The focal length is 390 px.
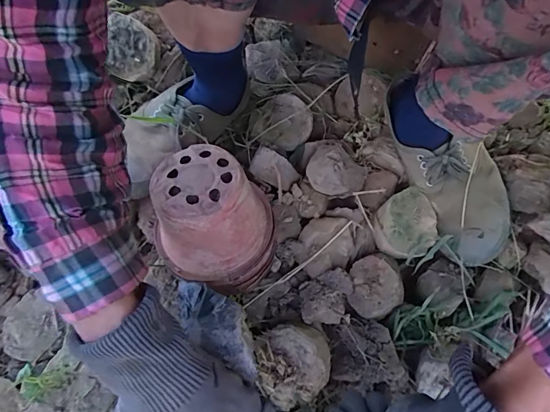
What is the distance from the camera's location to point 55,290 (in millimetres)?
225

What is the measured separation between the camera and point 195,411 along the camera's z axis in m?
0.229

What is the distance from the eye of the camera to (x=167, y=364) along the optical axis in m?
0.230

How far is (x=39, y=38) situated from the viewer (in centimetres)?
19.9

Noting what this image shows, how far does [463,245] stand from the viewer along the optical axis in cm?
40.3

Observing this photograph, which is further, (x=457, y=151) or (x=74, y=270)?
(x=457, y=151)

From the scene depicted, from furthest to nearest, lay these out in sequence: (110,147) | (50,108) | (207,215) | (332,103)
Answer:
(332,103)
(207,215)
(110,147)
(50,108)

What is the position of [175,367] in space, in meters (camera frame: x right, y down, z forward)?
(-0.060, 0.097, 0.232)

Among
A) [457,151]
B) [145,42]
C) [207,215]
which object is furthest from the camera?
[145,42]

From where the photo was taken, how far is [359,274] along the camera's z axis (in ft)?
1.328

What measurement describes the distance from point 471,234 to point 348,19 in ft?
0.804

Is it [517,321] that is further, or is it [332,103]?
[332,103]

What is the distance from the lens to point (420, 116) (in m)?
0.418

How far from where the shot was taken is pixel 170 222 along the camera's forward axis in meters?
0.294

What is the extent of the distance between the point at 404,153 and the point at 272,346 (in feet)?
0.806

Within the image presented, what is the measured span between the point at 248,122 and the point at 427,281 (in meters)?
0.282

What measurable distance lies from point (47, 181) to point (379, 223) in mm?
311

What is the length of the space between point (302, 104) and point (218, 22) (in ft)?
0.690

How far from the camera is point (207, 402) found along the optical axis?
23.4 cm

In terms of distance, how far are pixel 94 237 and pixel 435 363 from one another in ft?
1.029

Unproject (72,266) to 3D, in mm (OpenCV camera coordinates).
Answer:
(-117, 35, 223)

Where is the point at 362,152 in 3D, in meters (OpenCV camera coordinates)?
(0.104, -0.064, 0.460)

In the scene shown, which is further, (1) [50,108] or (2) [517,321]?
(2) [517,321]
